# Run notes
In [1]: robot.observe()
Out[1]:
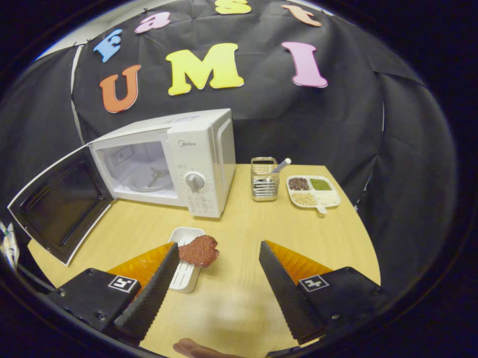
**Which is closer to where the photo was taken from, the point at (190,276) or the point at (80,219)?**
point at (190,276)

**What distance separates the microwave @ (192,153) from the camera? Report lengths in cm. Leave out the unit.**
28.0

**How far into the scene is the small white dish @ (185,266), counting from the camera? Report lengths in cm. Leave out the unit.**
22.6

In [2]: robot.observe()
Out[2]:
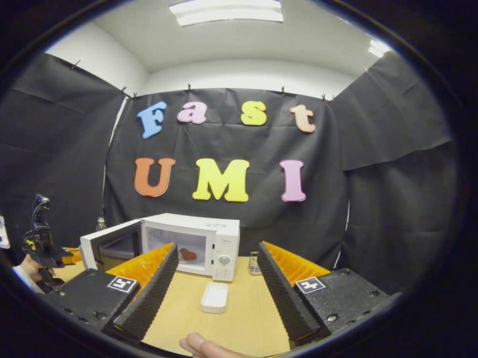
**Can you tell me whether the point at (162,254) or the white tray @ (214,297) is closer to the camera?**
point at (162,254)

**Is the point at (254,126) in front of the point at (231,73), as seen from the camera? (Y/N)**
Y

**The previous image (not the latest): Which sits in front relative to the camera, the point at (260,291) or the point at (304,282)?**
point at (304,282)

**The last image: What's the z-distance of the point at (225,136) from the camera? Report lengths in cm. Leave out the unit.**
107.9

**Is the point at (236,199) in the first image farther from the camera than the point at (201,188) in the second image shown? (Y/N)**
N

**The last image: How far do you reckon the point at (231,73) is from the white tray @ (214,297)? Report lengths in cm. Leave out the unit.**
211.6

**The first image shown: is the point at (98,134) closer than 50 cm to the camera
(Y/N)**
N

